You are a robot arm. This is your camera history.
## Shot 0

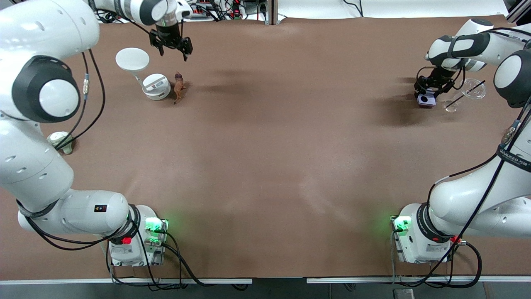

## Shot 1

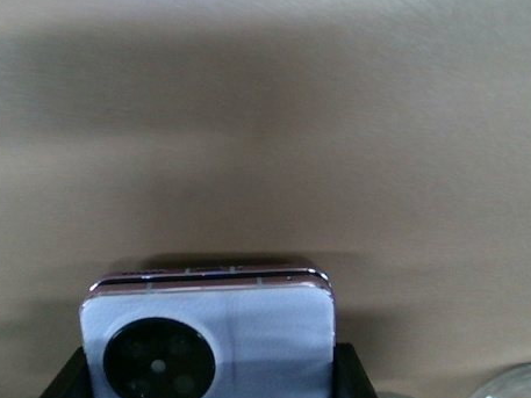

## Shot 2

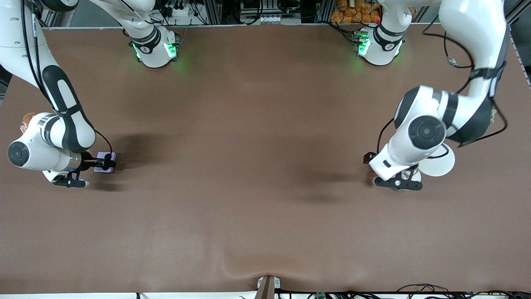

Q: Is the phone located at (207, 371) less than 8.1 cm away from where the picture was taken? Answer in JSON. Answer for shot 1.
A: {"result": false}
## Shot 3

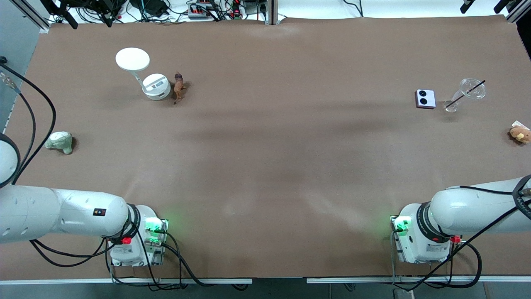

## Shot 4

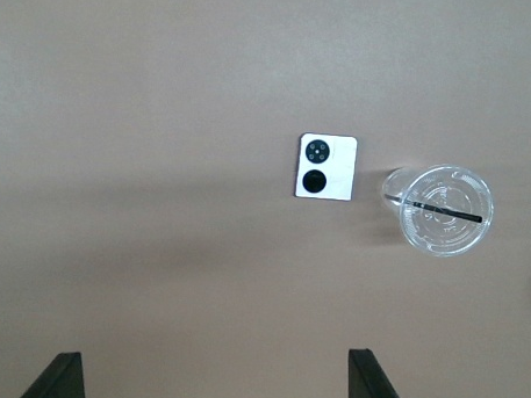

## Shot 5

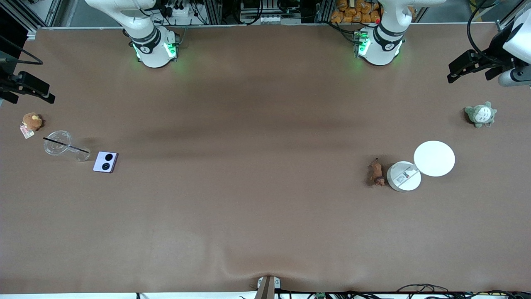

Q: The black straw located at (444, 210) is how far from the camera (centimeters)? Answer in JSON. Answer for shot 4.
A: {"result_cm": 48.5}
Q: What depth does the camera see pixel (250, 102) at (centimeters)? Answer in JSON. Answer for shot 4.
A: {"result_cm": 59.3}
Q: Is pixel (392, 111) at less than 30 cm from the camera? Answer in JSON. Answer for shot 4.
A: {"result": false}
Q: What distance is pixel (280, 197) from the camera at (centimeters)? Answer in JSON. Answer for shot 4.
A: {"result_cm": 61.8}
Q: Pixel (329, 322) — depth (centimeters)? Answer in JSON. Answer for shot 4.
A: {"result_cm": 65.3}
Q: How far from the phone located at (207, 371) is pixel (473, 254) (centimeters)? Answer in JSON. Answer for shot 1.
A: {"result_cm": 8.8}
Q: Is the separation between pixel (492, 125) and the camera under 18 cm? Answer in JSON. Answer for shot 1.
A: {"result": true}
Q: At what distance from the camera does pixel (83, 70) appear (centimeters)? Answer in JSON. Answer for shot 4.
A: {"result_cm": 58.1}
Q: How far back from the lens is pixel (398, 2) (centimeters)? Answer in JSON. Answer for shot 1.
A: {"result_cm": 11.7}
